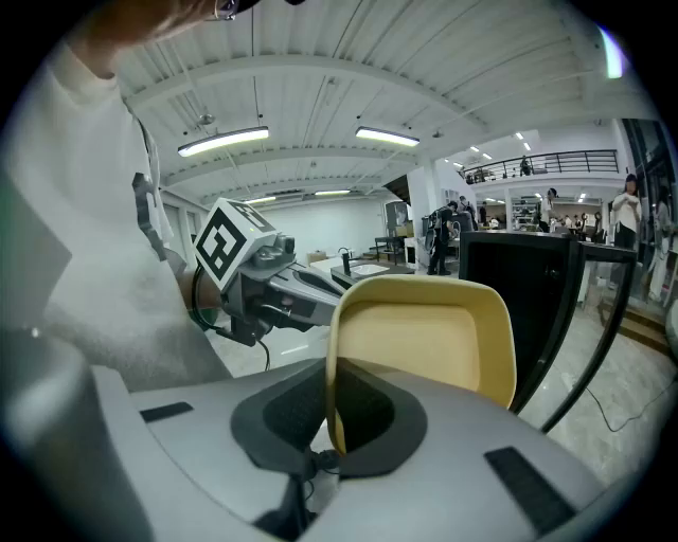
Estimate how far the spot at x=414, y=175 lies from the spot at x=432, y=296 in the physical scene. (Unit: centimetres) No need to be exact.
496

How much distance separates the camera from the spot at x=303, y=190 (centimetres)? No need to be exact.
451

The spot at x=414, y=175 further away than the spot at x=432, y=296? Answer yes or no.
yes

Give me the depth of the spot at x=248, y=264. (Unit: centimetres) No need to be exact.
15

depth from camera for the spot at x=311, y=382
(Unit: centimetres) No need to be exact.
8

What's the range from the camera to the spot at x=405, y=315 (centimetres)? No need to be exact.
13

